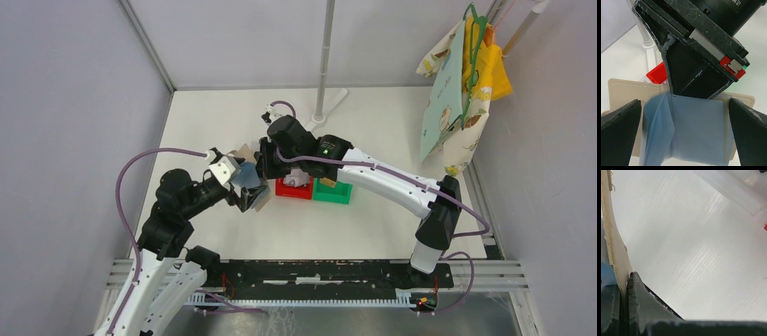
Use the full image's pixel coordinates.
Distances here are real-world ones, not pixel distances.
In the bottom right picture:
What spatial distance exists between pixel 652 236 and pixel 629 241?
5.4cm

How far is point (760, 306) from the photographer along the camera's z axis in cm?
36.2

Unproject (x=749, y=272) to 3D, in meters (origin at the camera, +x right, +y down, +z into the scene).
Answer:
(0.090, 0.028, 0.361)

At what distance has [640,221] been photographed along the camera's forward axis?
1.378ft

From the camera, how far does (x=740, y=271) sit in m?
0.366

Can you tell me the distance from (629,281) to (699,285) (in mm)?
281

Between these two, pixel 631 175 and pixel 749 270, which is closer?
pixel 749 270

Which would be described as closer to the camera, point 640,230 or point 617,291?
point 617,291

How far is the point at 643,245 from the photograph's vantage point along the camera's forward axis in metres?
0.426

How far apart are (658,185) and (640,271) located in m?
0.162

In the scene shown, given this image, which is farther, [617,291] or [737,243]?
[737,243]

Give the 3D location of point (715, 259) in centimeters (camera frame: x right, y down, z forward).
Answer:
(4.6, 1.0, 37.7)

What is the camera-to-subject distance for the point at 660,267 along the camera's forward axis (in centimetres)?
41.8

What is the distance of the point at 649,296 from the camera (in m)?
0.099

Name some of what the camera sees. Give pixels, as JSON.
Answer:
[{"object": "card holder", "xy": [608, 218]}]

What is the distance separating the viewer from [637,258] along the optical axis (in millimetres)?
436

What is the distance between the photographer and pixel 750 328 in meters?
0.036

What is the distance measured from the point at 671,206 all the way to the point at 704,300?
0.164m
